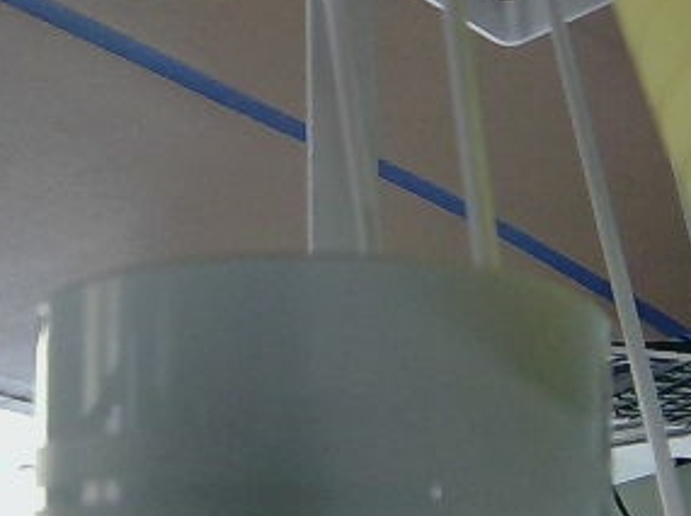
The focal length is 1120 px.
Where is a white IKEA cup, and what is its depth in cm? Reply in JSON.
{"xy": [326, 471], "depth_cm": 9.9}
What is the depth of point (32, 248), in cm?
47.0
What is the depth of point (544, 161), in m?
0.377
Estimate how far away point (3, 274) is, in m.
0.500
